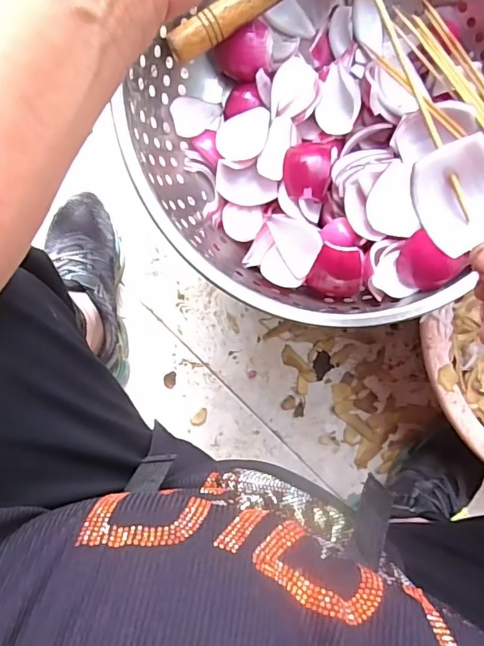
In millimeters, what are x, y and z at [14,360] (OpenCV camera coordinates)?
(-127, 21, 274)

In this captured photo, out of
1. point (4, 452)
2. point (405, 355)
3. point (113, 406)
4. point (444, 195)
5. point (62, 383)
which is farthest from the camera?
point (405, 355)

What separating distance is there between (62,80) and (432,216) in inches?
6.87

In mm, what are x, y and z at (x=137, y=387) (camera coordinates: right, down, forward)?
(-146, 90, 685)

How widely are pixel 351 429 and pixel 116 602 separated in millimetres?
552

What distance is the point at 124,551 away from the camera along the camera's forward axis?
187 mm

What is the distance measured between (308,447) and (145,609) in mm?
536

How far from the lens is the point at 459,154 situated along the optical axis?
22.2 cm

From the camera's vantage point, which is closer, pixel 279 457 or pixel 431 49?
pixel 431 49

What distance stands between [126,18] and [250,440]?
567mm

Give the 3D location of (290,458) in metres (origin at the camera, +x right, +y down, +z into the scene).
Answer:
(0.069, 0.190, 0.685)

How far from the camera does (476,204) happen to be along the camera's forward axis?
234 millimetres

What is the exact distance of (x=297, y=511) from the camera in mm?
318

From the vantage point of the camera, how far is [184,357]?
26.98 inches

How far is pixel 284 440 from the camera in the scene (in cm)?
68.6

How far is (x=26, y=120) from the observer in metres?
0.186

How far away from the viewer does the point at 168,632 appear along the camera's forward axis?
16.3cm

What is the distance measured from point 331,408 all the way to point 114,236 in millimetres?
378

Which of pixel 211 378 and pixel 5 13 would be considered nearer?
pixel 5 13

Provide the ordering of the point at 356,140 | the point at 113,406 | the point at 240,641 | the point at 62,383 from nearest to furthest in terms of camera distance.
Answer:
the point at 240,641 < the point at 62,383 < the point at 113,406 < the point at 356,140

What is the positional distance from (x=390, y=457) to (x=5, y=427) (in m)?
0.547

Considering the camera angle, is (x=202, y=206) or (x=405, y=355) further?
(x=405, y=355)

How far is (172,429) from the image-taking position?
2.234 ft
